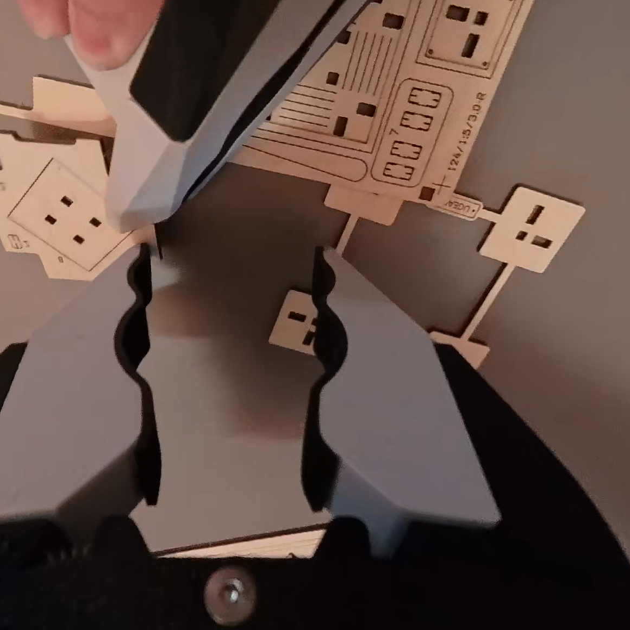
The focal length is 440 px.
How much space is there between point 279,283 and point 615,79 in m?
0.120

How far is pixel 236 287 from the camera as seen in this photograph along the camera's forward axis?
0.165 metres

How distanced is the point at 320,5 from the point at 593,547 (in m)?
0.093

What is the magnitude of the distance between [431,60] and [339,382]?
10.4 cm

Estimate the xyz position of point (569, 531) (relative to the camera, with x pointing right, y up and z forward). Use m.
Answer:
(0.033, -0.029, 0.070)

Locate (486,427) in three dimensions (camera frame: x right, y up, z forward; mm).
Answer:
(28, -19, 83)

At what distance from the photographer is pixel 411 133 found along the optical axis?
0.143m

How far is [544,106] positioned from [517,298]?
0.068 metres

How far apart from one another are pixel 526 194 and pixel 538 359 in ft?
0.236

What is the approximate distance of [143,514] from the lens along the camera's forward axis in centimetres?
22.3

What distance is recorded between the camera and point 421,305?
0.180m

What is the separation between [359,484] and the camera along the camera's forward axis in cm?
7.0

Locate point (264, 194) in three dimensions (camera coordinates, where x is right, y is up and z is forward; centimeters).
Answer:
(-1.9, 4.2, 14.9)

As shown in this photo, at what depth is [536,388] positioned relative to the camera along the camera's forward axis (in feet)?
0.683

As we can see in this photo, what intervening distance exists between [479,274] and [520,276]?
1.5 cm

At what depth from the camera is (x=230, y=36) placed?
0.190ft

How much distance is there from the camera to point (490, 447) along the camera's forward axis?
0.080 meters

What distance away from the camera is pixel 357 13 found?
4.50 inches
